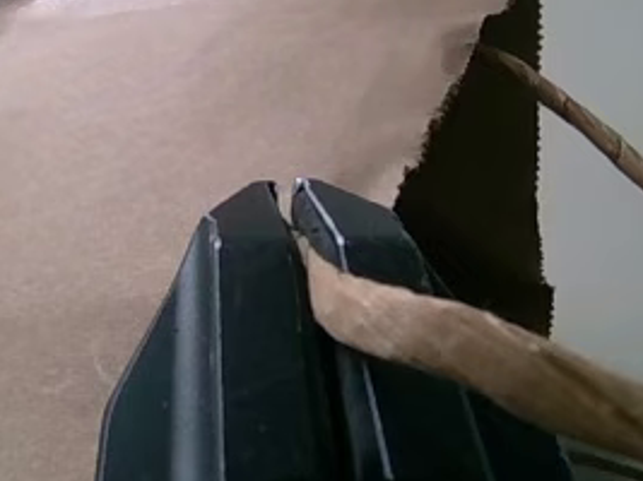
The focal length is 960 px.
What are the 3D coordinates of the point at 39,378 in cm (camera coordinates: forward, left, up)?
(11.3, 3.4, -1.7)

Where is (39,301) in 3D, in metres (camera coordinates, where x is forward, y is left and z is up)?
(0.126, 0.038, -0.009)

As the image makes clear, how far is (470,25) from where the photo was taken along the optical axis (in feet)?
0.536

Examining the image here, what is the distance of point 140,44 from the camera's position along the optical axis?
19.7 centimetres

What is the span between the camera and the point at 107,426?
0.223 feet

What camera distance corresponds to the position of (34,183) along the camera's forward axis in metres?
0.155

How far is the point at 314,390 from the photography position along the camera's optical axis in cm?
6.4

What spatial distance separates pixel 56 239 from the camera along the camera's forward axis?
13.8cm

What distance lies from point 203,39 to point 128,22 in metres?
0.027

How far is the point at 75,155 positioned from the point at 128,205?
2.5 centimetres

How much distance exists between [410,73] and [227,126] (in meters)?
0.031

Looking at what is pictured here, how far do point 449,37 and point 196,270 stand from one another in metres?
0.096

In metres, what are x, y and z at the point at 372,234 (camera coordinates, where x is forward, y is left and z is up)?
(0.078, -0.004, 0.000)

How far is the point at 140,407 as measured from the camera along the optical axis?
0.067 metres

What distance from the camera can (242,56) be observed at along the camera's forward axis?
18.0cm

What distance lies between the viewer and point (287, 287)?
7.2cm

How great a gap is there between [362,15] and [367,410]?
130mm
